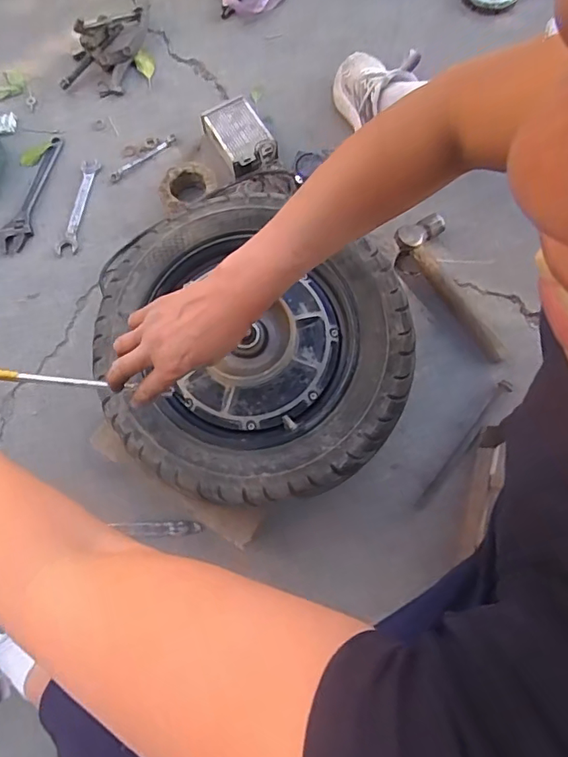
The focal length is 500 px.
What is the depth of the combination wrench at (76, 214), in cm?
89.4
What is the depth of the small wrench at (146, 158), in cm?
91.1
